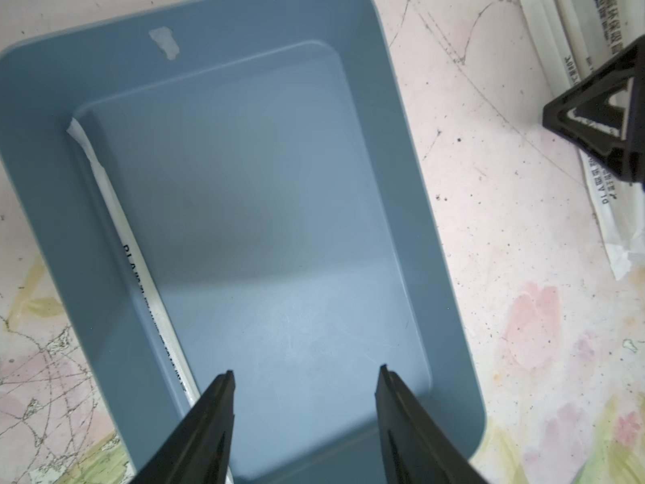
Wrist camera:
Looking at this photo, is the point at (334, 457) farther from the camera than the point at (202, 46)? Yes
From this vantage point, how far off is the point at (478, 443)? About 6.7 inches
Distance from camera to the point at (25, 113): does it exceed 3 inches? Yes
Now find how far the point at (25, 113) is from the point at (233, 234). About 4.6 inches
